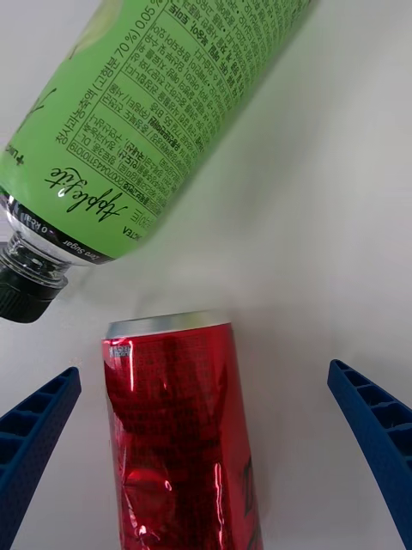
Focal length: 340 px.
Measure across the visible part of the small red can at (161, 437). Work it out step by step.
Actual span ~ 5.0 cm
Edges: (111, 442), (246, 429)
Apparent span = sqrt((246 - 111)**2 + (442 - 429)**2) = 136 px
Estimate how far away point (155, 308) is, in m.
0.169
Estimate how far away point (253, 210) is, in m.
0.162
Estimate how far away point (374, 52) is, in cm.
15.6
